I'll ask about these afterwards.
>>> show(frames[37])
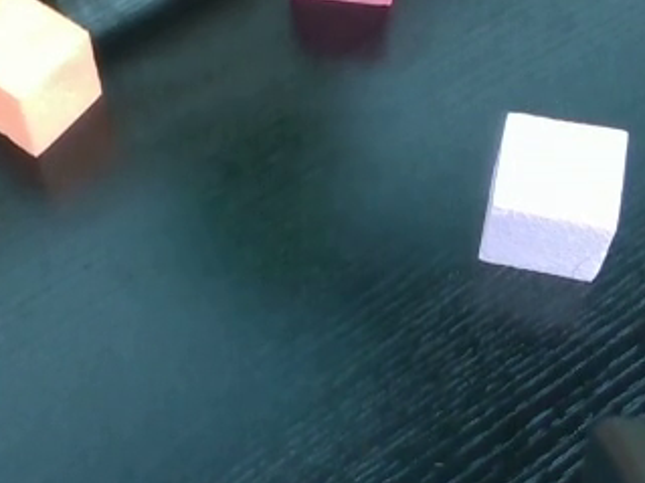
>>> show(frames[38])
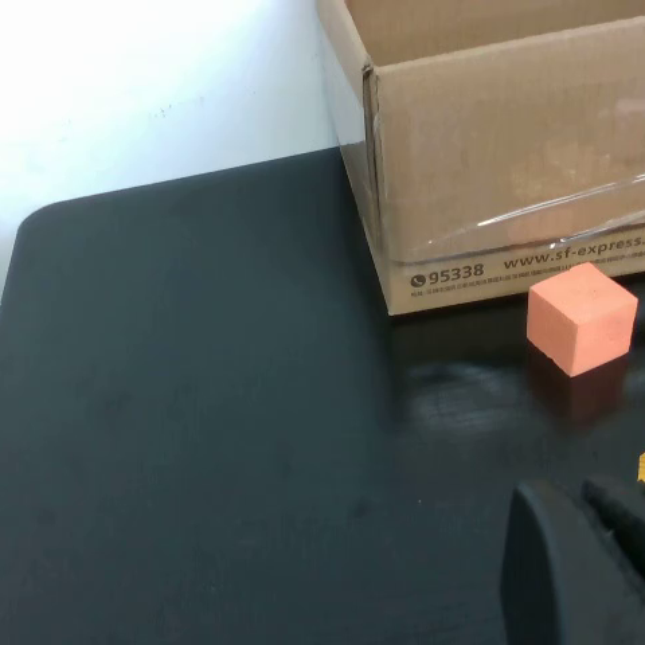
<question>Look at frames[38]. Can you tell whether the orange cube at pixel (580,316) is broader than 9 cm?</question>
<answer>No.</answer>
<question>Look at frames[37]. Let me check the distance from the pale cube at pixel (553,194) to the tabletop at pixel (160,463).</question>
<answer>It comes to 14.4 cm.</answer>
